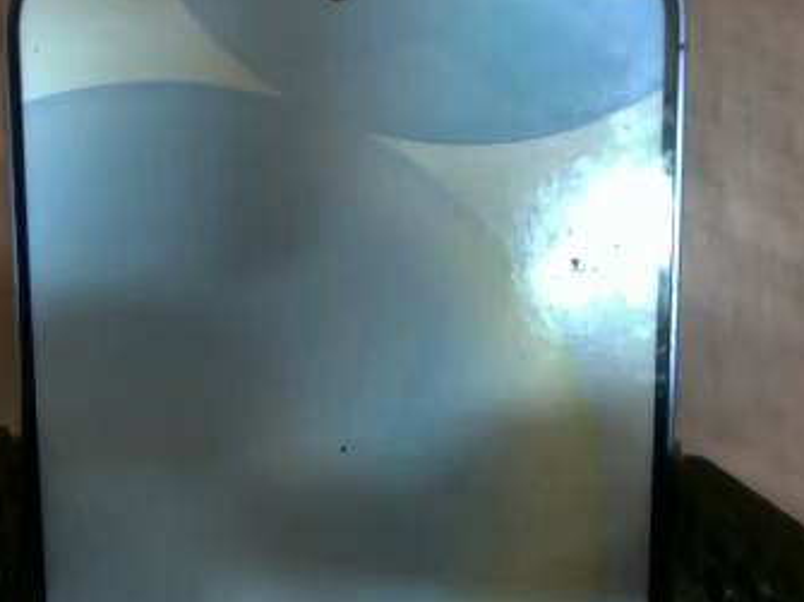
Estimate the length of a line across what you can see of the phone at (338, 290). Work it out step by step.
Actual size ≈ 7.0 cm
Endpoints: (17, 290), (675, 290)
Size in pixels = 675 − 17 = 658 px
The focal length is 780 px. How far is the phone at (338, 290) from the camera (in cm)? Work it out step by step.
Depth = focal length × actual size ÷ size in pixels = 780 × 7.0 ÷ 658 = 8.3 cm
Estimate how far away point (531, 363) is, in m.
0.08
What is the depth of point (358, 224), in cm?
8.0
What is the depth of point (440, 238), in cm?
8.0
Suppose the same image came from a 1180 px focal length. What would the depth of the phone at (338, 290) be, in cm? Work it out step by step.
Depth = focal length × actual size ÷ size in pixels = 1180 × 7.0 ÷ 658 = 12.6 cm
